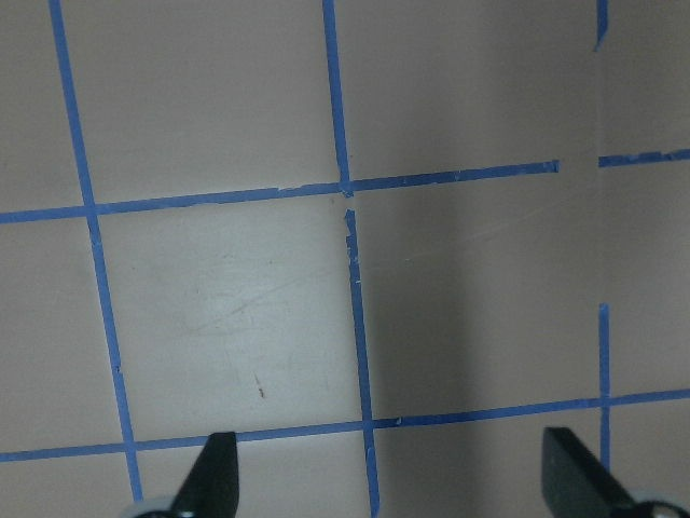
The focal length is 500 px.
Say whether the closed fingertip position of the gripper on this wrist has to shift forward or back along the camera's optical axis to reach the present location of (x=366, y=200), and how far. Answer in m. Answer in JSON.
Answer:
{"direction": "forward", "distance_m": 0.305}

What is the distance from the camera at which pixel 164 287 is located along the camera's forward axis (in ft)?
1.56

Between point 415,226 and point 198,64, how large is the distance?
243 millimetres

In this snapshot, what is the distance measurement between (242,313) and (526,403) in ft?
0.97

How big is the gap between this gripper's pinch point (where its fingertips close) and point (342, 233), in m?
0.32

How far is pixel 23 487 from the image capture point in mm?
505

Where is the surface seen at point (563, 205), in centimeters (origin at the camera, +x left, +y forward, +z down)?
(-20.2, 46.9, -5.2)

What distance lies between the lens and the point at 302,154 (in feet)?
1.50

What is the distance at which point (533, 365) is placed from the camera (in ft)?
1.62

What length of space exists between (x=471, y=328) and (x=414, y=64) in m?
0.25

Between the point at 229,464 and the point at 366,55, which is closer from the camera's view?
the point at 229,464

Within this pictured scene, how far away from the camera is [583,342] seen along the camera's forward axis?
49.1 centimetres

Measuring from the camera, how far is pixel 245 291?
0.48 m

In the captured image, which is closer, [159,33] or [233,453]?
[233,453]

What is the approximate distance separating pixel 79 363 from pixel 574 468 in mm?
483

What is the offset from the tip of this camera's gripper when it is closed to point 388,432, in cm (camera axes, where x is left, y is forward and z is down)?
(-2.9, 34.2, 11.4)

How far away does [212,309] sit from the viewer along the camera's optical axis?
18.85 inches

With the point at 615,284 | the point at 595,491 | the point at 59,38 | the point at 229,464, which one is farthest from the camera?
the point at 615,284

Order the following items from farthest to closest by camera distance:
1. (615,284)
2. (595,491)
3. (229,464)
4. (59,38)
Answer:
(615,284) > (59,38) > (229,464) > (595,491)

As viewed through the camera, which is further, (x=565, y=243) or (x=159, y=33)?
(x=565, y=243)

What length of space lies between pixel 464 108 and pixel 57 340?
44.2 cm

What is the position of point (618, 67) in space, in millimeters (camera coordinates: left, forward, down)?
(-244, 450, -175)

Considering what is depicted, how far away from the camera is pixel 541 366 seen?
1.621 ft

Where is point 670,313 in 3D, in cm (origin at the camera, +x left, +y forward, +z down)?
(-31.5, 48.8, 5.1)

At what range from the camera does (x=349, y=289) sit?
1.569 ft

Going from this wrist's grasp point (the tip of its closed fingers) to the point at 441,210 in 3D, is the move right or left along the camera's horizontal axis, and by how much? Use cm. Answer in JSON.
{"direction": "right", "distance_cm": 7.5}

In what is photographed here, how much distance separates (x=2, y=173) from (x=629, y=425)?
2.136 ft
